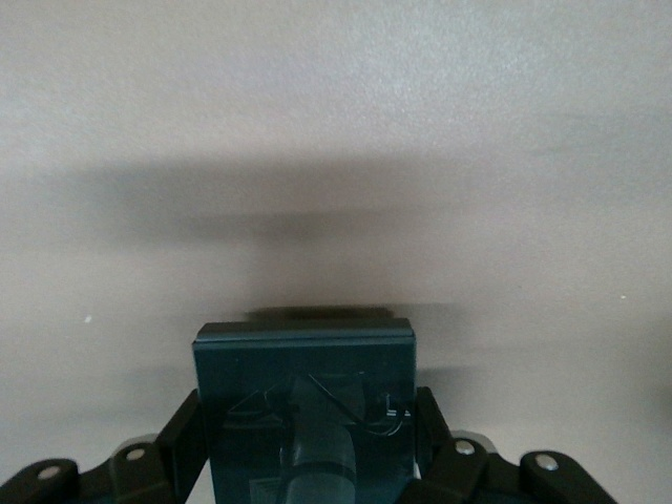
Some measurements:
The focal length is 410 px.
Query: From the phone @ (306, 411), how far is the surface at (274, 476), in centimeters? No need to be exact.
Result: The surface at (274, 476) lies at a distance from the phone @ (306, 411) of about 3 cm.
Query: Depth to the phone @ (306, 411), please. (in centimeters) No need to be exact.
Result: In camera coordinates, the phone @ (306, 411) has a depth of 13 cm.
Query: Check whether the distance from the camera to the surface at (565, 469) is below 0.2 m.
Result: yep
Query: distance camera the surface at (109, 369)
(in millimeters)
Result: Measured from the camera, the surface at (109, 369) is 161 mm away.
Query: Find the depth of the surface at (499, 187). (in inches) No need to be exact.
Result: From where the picture was taken, the surface at (499, 187) is about 5 in away.
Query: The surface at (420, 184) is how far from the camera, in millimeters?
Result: The surface at (420, 184) lies at roughly 137 mm from the camera.
